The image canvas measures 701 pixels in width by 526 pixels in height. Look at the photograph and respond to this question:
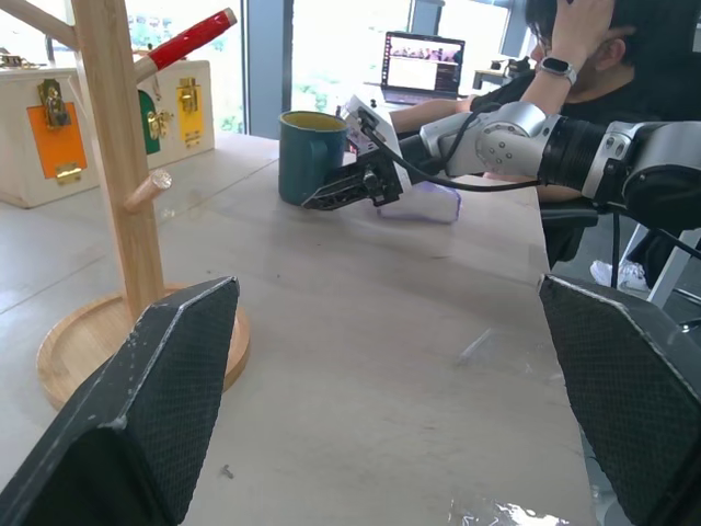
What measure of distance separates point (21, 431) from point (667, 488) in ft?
0.866

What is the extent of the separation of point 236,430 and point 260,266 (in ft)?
0.577

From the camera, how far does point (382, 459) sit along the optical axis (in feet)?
0.726

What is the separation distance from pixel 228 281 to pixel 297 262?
0.960 feet

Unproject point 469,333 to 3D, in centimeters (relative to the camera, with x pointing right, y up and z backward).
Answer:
(8.9, -5.1, -32.2)

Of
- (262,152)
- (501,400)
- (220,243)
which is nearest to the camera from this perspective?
(501,400)

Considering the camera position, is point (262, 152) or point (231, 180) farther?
point (262, 152)

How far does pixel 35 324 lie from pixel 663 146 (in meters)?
0.461

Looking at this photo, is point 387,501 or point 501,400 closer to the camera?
point 387,501

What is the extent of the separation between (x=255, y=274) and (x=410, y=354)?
0.491 feet

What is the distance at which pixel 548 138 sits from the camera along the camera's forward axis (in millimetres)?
364

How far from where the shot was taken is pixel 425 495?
20.7 centimetres

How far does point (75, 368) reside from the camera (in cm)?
24.4

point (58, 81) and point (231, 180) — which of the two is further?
point (231, 180)

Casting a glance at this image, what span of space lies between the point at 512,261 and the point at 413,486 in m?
0.280

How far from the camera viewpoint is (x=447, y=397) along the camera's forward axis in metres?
0.265

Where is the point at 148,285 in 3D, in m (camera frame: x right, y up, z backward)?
(-0.114, -0.011, -0.243)

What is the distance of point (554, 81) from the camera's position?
56.5cm

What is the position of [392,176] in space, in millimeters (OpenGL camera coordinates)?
(41, 85, -415)

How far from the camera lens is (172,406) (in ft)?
0.219

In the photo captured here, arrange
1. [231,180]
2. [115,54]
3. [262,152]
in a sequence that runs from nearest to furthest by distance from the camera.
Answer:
1. [115,54]
2. [231,180]
3. [262,152]

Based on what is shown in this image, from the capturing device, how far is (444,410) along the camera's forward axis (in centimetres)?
25.5

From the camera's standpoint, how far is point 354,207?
0.512 meters
